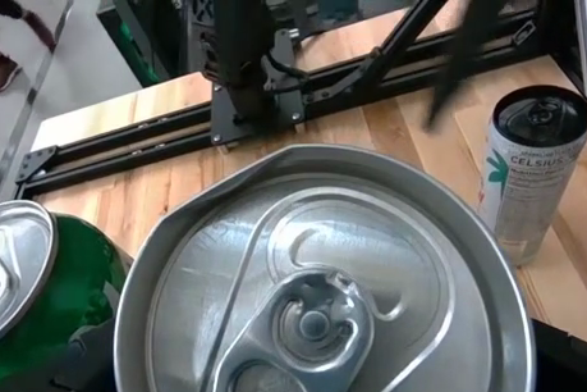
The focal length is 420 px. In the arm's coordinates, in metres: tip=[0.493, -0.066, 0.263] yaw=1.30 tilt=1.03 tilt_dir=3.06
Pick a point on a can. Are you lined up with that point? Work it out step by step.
Can: at (324, 314)
Spot straight below the gripper: (312, 306)
Error right in the picture ≈ 0.009 m
Error up in the picture ≈ -0.020 m
Picture right, in the arm's axes = (cos(yaw), sin(yaw)) = (cos(1.30), sin(1.30)) = (0.267, 0.964)
Picture up, in the arm's axes = (-sin(yaw), cos(yaw)) = (-0.964, 0.267)
Move = error right × picture right + error up × picture up = 0.009 × (0.267, 0.964) + (-0.020) × (-0.964, 0.267) = (0.022, 0.003) m
Goal = tip + move = (0.493, -0.066) + (0.022, 0.003) = (0.515, -0.063) m
Distance to move = √(0.022² + 0.003²) = 0.022 m
Lined up (within 0.02 m)? 0.022 ≥ 0.02, so no
